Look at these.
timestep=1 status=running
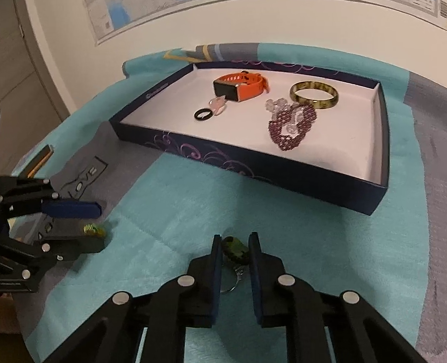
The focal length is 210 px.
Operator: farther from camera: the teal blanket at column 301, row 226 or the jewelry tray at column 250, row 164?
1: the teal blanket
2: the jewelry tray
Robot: 2
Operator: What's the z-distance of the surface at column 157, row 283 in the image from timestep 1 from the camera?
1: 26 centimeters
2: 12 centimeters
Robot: 2
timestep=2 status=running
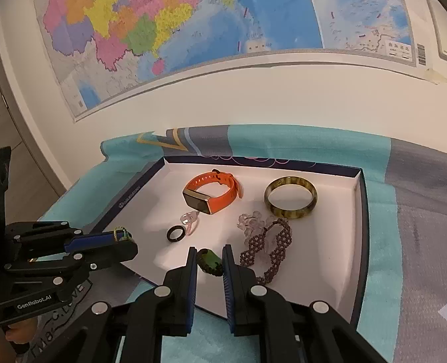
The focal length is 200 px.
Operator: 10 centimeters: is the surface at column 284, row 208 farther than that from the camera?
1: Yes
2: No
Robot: 1
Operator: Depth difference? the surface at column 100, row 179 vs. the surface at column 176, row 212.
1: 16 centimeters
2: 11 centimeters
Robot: 1
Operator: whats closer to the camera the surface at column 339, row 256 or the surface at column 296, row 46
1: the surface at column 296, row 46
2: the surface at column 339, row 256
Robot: 2
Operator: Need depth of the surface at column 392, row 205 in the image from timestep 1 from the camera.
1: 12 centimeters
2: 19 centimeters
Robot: 1
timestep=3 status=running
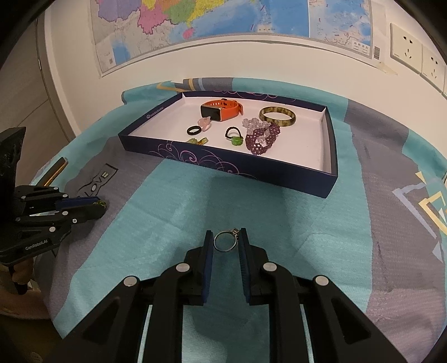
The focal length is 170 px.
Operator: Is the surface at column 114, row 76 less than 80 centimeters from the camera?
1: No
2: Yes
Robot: 2
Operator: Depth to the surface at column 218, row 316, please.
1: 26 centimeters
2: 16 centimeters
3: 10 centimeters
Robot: 3
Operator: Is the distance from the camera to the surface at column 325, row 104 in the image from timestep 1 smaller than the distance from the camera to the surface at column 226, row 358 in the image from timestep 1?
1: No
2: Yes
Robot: 1
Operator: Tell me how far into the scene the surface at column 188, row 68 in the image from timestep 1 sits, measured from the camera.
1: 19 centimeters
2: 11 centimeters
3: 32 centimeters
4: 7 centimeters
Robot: 3
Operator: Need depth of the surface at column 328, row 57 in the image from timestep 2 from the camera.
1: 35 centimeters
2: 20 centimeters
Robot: 2
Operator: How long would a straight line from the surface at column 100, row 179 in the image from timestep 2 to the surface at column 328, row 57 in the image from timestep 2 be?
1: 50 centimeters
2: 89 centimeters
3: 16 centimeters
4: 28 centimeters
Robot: 1
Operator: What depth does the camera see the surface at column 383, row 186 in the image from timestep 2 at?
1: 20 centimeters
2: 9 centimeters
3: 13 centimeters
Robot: 1
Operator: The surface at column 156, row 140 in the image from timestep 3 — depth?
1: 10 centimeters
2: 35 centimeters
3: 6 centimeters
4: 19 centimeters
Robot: 4
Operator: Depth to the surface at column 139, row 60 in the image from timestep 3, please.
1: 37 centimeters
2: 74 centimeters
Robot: 1
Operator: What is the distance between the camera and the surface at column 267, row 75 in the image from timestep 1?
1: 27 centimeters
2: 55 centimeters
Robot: 1
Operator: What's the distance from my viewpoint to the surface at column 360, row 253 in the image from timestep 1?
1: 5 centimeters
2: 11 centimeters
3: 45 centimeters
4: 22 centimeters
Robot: 2
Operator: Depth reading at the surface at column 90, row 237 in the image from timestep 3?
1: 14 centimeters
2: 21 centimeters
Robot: 1
